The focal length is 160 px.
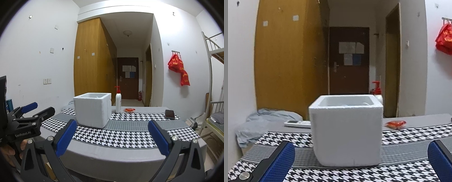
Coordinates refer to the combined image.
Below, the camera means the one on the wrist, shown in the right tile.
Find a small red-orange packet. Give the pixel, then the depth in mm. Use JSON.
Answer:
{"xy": [395, 124], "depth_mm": 627}

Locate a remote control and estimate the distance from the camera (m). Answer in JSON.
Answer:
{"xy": [297, 123], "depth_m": 0.687}

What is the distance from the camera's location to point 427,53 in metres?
1.45

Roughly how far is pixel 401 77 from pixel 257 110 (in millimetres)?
1994

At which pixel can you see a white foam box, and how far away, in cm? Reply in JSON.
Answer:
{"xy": [346, 132], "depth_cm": 37.1}

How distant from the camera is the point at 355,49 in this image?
4.05 metres

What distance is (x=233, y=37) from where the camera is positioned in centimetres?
116.7

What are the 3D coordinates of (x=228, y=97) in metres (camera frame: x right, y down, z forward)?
(-0.977, 0.047, 1.156)

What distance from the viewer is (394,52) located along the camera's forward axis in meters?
2.90

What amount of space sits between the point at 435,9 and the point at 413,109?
1236 millimetres

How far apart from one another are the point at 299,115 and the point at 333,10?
3.33m

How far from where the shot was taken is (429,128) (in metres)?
0.59

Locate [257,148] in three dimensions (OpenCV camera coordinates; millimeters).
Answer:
(-286, 191, 473)

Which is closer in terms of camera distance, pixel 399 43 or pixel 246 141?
pixel 246 141

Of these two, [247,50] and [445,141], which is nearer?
[445,141]

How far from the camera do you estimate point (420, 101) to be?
1.62 metres

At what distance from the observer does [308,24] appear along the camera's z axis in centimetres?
175.1

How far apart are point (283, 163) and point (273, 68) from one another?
168.0 centimetres

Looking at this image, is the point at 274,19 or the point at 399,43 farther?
the point at 399,43

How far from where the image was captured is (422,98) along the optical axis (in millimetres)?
1594
